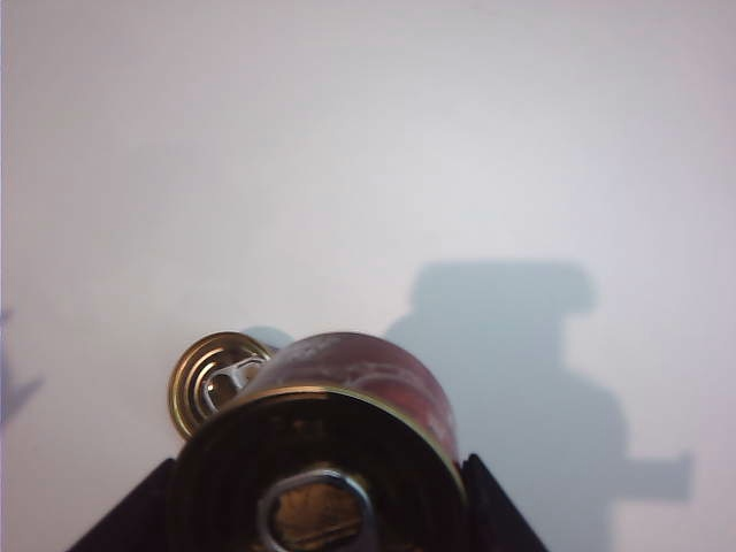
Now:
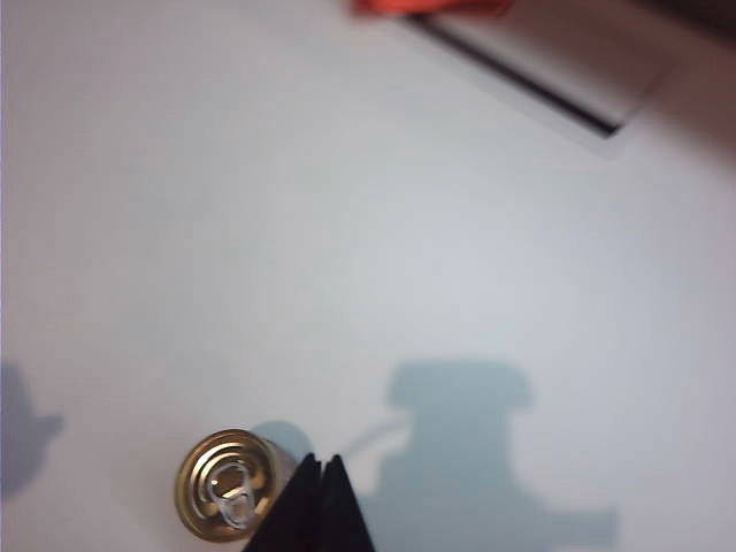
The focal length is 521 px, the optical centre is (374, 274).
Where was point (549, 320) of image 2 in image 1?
[568, 158]
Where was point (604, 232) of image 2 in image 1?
[633, 35]
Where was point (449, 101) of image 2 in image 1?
out of view
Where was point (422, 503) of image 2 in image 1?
hidden
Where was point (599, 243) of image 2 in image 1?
[628, 49]
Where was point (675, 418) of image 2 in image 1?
out of view
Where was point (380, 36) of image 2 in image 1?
out of view
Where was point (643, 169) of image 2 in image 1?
out of view
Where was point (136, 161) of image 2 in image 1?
[43, 42]
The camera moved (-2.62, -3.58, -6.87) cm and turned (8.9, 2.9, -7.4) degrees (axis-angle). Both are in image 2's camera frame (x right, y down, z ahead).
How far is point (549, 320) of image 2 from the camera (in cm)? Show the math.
In image 1: (568, 158)
Lens distortion: small
Without the rotation = (568, 158) rotated by (-8.9, -2.9, 7.4) degrees = (543, 265)
Disparity in y = 265 - 320 = -55 px
Pixels from centre = 265 - 274 = -9 px
Depth = (focal length * move down - pixels from centre * move ahead) / disparity = (521 * (-3.58) - (-9) * (-6.87)) / (-55) = (-1865.18 - 61.83) / (-55) = -1927.01 / (-55) = 35.0 cm
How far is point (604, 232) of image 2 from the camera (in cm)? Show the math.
In image 1: (633, 35)
Lens distortion: small
Without the rotation = (633, 35) rotated by (-8.9, -2.9, 7.4) degrees = (610, 162)
Disparity in y = 162 - 232 = -70 px
Pixels from centre = 162 - 274 = -112 px
Depth = (focal length * move down - pixels from centre * move ahead) / disparity = (521 * (-3.58) - (-112) * (-6.87)) / (-70) = (-1865.18 - 769.44) / (-70) = -2634.62 / (-70) = 37.6 cm
